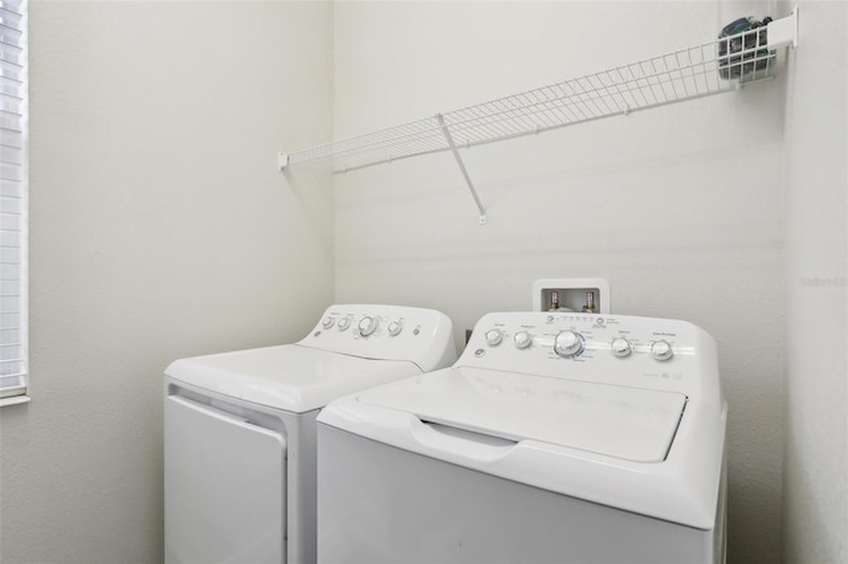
Longest visible extent of the recessed washer hookup box? Reply in plain English.
The maximum extent of the recessed washer hookup box is roughly 21 centimetres.
